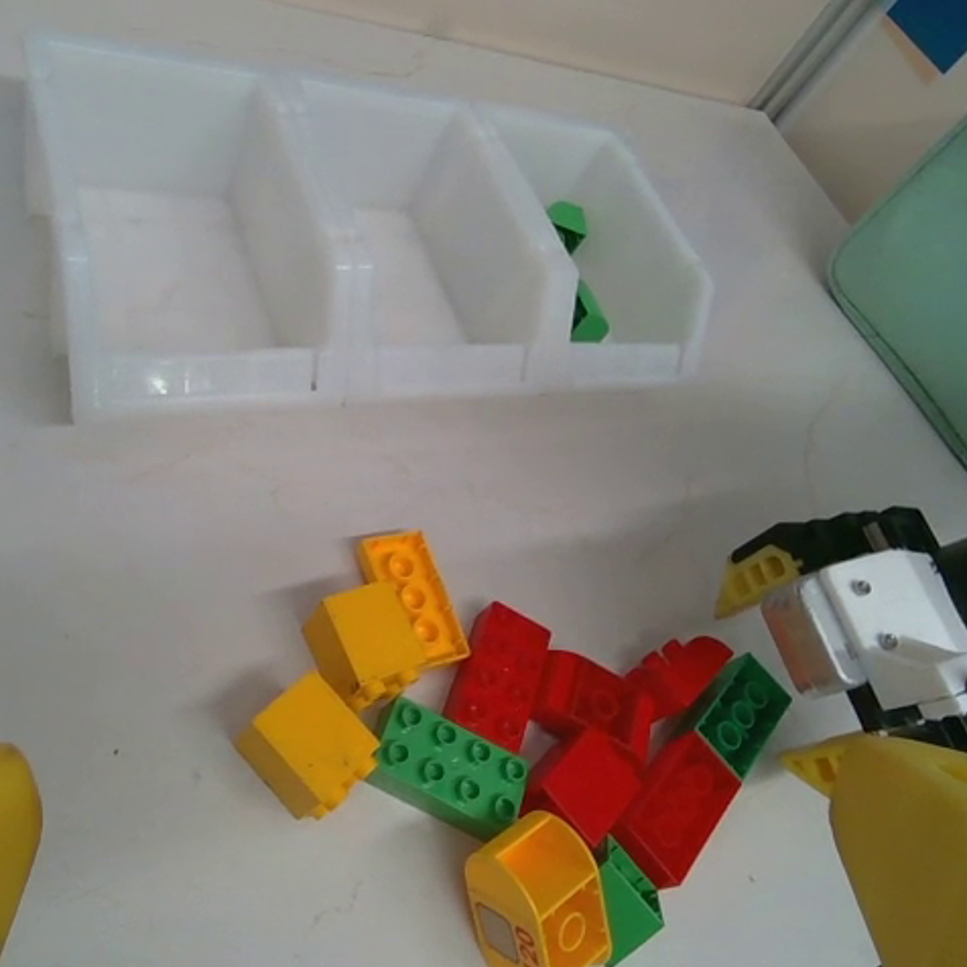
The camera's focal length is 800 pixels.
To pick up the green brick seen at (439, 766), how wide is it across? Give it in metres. 0.034
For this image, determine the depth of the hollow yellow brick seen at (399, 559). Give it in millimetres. 365
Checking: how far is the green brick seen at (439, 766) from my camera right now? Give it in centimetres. 31.1
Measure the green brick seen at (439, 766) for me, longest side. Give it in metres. 0.062
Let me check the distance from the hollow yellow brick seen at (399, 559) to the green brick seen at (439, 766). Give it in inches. 3.7
